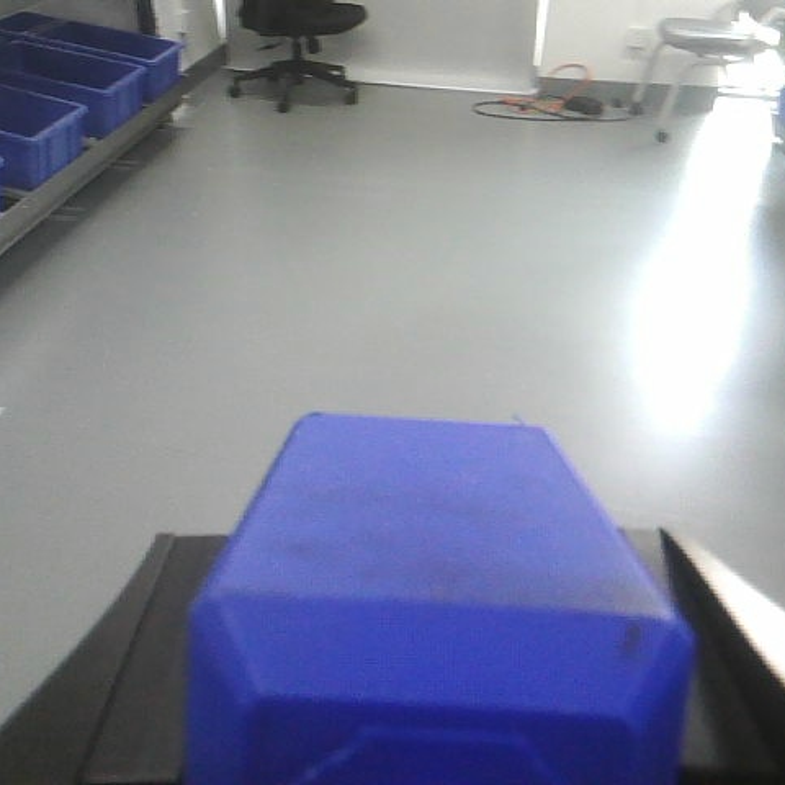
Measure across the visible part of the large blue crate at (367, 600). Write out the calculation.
Physical span ~ 4.1 cm
Edges: (197, 600), (664, 600)
Span in the image = 664 - 197 = 467 px
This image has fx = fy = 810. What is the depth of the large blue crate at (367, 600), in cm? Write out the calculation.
Depth = focal length * physical span / span in the image = 810 * 4.1 / 467 = 7.1 cm
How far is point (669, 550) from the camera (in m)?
0.107
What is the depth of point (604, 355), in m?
2.071
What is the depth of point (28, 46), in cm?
278.2
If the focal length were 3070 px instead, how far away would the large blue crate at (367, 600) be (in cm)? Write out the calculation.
Depth = focal length * physical span / span in the image = 3070 * 4.1 / 467 = 27.0 cm
